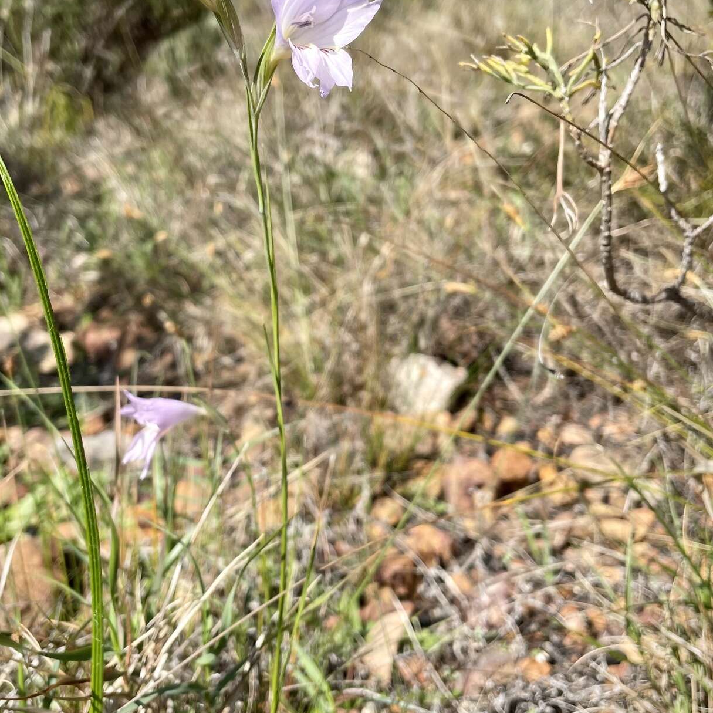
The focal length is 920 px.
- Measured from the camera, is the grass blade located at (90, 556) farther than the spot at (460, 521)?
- no
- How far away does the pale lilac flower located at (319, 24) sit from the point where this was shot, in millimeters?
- About 387 millimeters.
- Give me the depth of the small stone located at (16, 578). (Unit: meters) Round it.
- That's 0.68 meters.
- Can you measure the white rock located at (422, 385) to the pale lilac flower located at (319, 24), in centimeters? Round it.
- Approximately 53 centimeters.
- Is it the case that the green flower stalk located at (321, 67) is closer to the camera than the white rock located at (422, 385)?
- yes
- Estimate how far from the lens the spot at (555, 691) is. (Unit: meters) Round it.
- Close to 0.58 meters.
